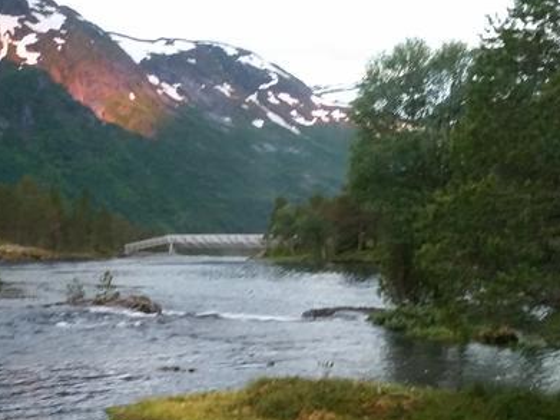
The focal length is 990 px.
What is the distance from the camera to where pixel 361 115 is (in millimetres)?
68930

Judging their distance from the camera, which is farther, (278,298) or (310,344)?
(278,298)

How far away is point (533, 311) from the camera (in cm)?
2169

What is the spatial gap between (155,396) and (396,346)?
589 inches

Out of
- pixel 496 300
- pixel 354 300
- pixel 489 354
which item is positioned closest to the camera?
pixel 496 300

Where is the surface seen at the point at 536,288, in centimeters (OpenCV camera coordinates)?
(499, 158, 2058)

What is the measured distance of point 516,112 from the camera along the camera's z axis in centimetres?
2172

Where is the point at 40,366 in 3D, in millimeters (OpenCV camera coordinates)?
(-8123, 5331, 32924)

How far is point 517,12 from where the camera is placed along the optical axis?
75.2ft

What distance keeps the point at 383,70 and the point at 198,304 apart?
2148 centimetres

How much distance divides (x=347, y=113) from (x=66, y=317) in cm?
3030

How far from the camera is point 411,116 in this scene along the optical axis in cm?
6789

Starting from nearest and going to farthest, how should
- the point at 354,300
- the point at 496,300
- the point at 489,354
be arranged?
1. the point at 496,300
2. the point at 489,354
3. the point at 354,300

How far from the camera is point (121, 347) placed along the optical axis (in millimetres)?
38770

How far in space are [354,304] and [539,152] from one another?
129ft

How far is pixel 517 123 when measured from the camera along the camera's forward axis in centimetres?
2160

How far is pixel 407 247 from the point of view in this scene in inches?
1975

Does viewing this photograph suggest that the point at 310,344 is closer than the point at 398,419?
No

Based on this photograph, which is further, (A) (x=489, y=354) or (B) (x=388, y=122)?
(B) (x=388, y=122)

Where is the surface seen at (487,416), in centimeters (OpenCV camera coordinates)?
(434, 440, 2184)

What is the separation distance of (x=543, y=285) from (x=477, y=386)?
442 centimetres

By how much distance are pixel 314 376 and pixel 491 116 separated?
1171cm

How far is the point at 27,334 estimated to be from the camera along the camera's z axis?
42556 millimetres
